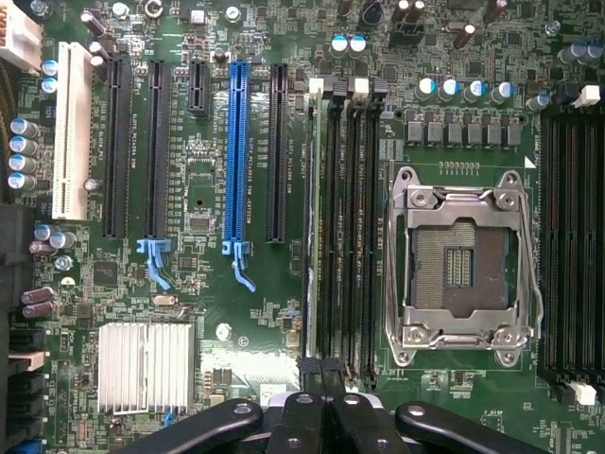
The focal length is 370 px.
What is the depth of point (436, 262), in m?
0.192
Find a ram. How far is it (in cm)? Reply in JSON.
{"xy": [311, 227], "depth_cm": 17.3}
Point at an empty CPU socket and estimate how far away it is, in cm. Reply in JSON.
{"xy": [464, 255], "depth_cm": 19.2}
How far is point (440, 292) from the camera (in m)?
0.192
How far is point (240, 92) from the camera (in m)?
0.187
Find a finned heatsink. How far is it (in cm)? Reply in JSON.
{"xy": [146, 364], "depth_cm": 18.2}
